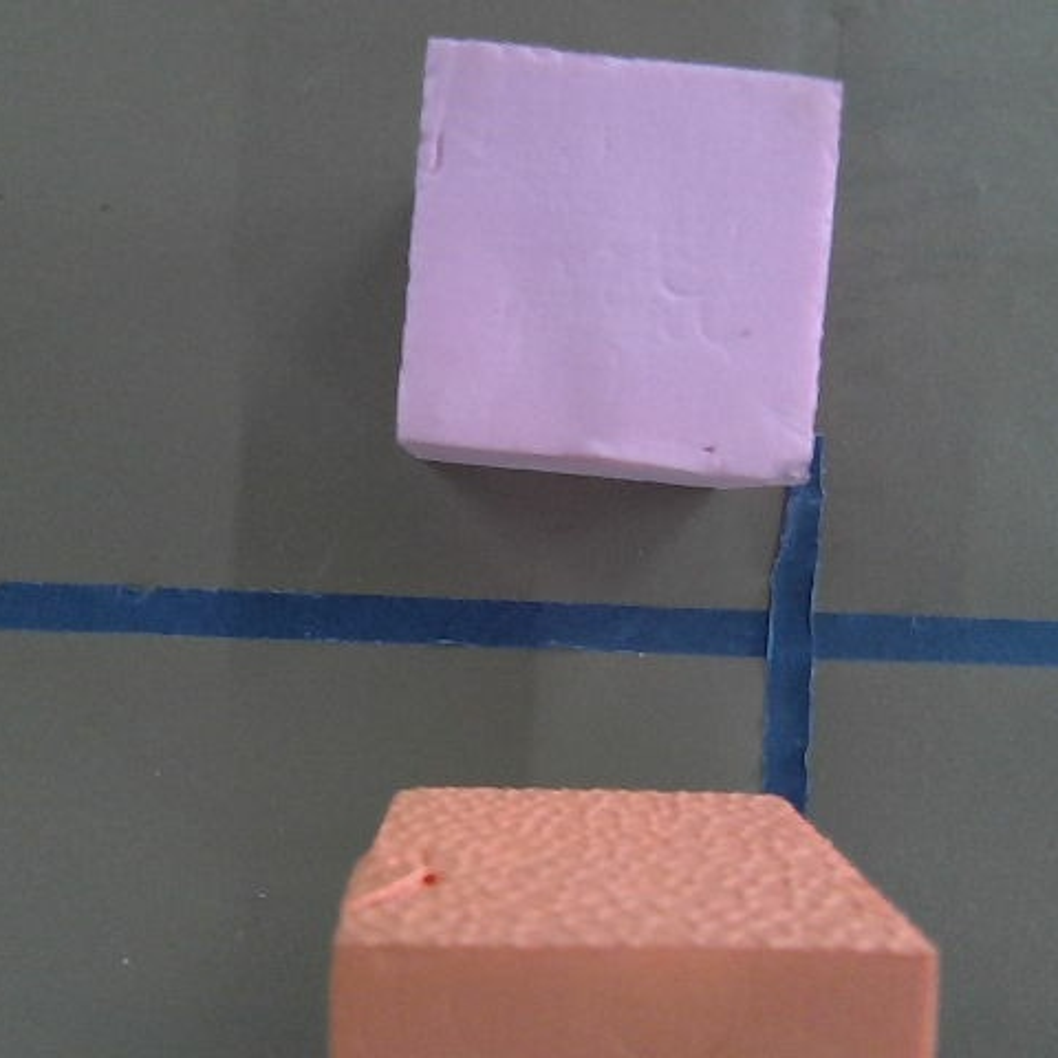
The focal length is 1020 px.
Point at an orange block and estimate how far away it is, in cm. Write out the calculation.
Position in the image: (638, 933)
Edges: (340, 923), (909, 923)
Apparent size = 909 - 340 = 569 px
Actual size: about 4.9 cm
Distance = focal length * actual size / apparent size = 1020 * 4.9 / 569 = 8.8 cm
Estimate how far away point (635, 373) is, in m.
0.15
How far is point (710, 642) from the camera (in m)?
0.21
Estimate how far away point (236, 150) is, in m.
0.20
